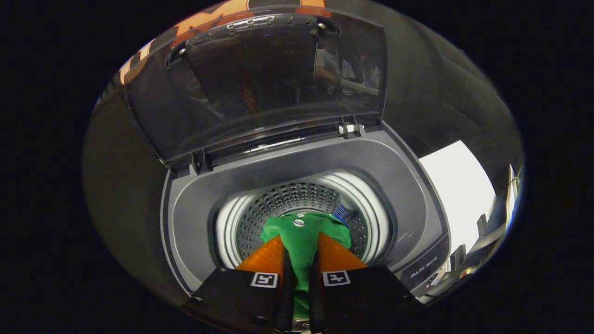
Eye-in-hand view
Compute the depth of pixel <383, 171> in camera coordinates. Measure in inches. -> Its depth is about 10.0 inches.
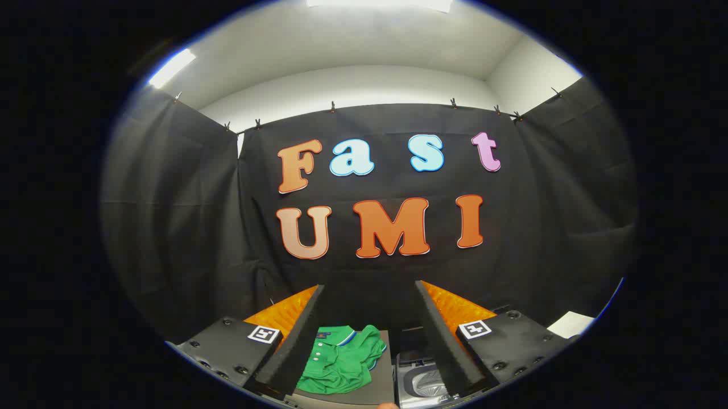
Compute the depth of pixel <276, 288> in camera coordinates. Measure in inches. -> Its depth is about 35.1 inches.
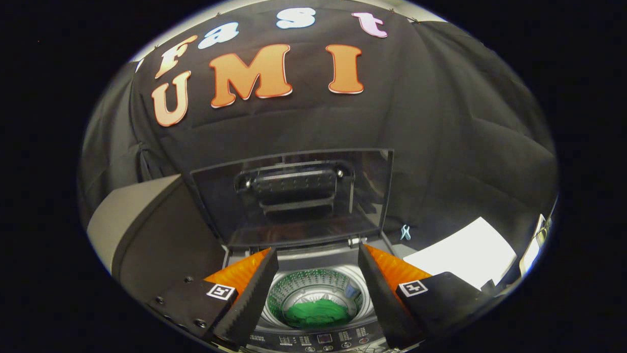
Compute the depth of pixel <257, 270> in camera coordinates. Measure in inches. -> Its depth is about 3.7 inches.
